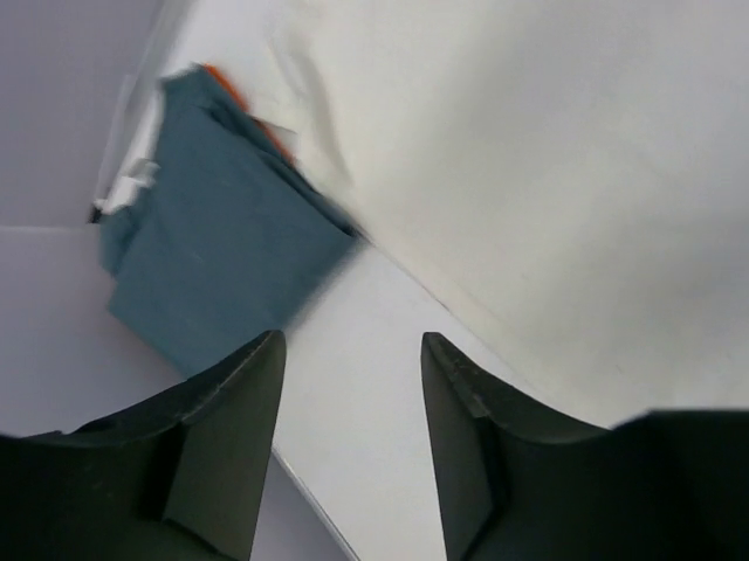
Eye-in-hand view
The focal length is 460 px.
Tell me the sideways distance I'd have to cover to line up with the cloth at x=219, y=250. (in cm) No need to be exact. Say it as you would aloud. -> Twelve centimetres left.
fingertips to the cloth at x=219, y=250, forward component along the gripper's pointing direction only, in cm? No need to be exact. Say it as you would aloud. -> Eighteen centimetres.
